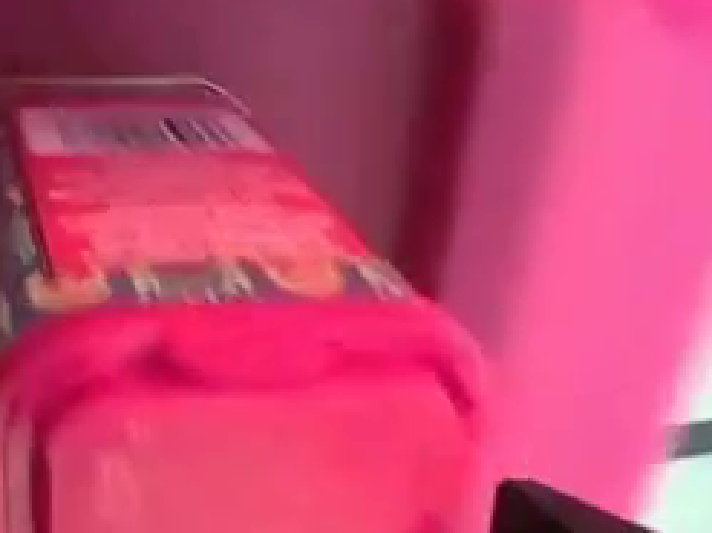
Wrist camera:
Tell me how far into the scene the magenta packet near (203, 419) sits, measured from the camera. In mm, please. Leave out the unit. 77
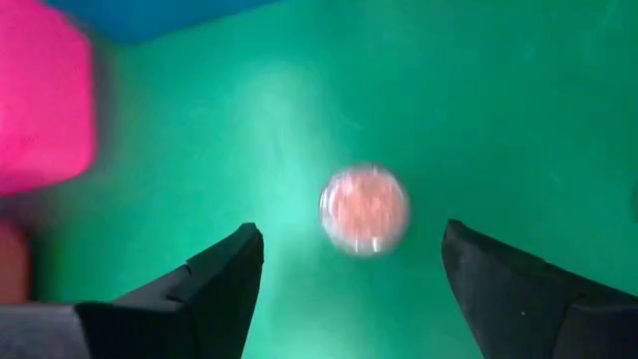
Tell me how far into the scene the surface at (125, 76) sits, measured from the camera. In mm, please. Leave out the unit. 221
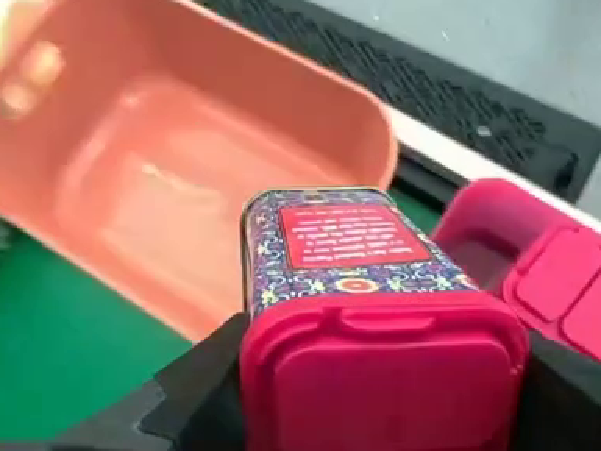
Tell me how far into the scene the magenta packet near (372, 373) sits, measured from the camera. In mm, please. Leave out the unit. 73
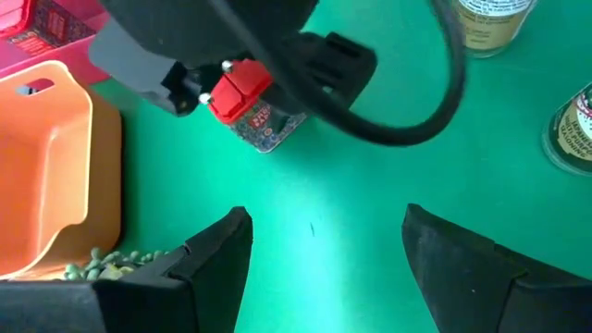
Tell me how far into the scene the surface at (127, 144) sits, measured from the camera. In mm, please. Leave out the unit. 350
